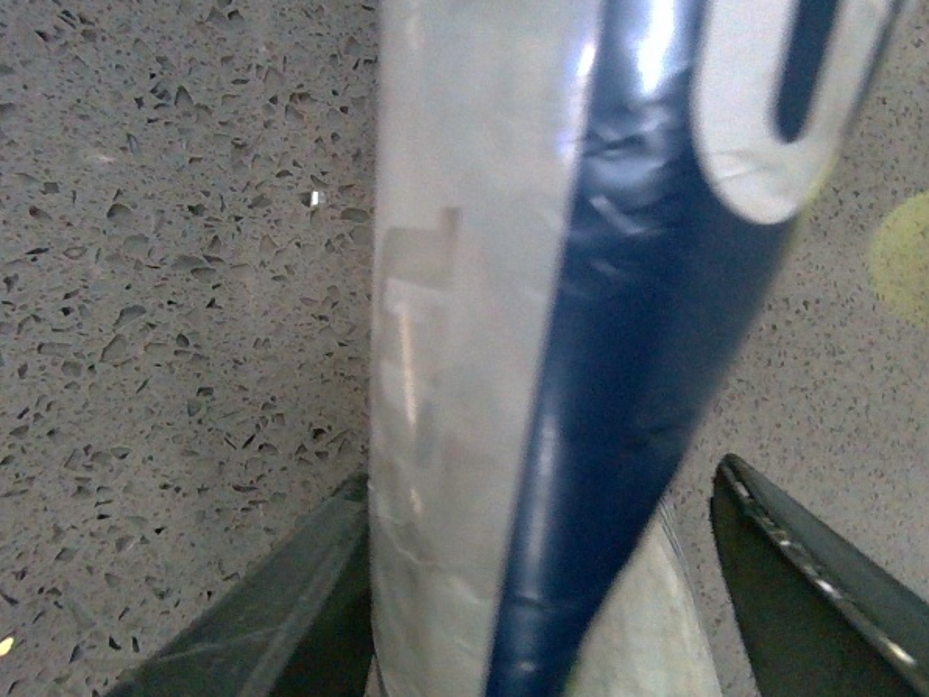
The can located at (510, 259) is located 0.044m from the end effector's fingertips.
